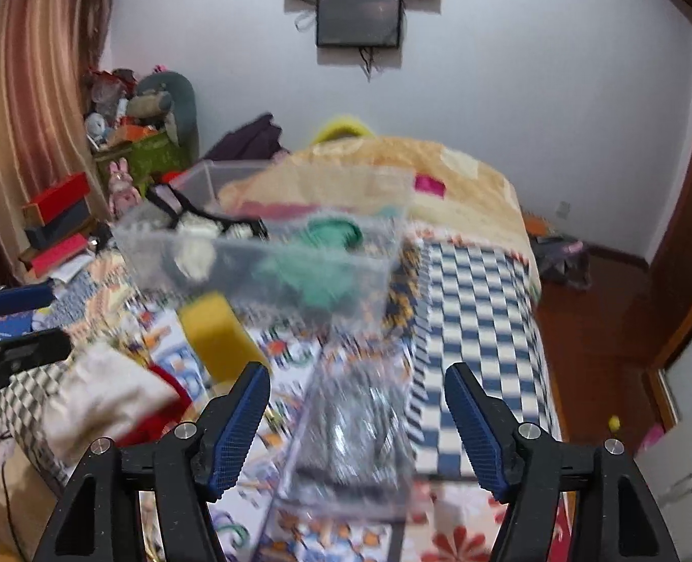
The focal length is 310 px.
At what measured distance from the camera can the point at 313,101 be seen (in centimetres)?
142.7

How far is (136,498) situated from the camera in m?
0.055

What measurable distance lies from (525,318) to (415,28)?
1501 millimetres

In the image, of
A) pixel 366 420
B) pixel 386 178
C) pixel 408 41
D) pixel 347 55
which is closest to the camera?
pixel 366 420

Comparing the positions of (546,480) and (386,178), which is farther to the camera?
(386,178)

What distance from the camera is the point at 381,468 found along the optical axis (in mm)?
135

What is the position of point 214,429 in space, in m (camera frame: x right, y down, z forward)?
(-0.035, 0.039, 0.072)

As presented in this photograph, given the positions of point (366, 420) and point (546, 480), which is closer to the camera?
point (546, 480)

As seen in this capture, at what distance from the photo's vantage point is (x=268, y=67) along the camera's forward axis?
52.55 inches

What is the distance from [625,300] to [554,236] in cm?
66.0

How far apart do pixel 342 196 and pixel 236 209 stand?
14.0cm

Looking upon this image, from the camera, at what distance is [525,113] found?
4.012ft

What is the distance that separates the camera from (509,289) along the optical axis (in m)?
0.271

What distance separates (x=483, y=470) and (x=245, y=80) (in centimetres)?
184.0

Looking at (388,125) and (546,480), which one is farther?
(388,125)

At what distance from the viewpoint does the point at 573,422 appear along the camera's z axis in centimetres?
76.4

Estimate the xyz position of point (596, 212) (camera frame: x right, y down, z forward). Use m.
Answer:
(1.497, -0.432, 1.417)

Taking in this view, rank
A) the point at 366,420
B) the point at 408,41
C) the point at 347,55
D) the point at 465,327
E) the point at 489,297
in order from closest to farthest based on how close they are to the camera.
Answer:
the point at 366,420 → the point at 465,327 → the point at 489,297 → the point at 408,41 → the point at 347,55

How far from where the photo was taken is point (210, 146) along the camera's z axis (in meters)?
1.651

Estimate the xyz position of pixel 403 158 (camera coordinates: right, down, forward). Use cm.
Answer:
(15.1, -32.8, 78.6)

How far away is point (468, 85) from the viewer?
122.2 cm

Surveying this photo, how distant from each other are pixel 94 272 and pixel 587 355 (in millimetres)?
1493

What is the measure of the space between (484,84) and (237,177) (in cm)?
142.9
